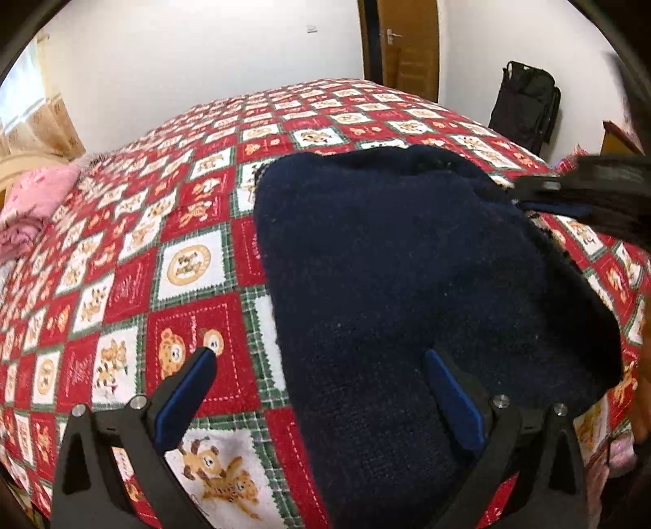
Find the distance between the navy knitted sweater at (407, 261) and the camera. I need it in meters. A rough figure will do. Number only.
0.13

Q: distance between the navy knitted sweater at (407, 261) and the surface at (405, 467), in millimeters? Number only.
102

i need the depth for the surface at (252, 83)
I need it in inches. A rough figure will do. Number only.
59

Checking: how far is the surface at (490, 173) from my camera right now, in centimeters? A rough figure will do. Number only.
28

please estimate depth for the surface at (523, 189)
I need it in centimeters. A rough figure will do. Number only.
12

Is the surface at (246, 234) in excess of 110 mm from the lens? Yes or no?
yes

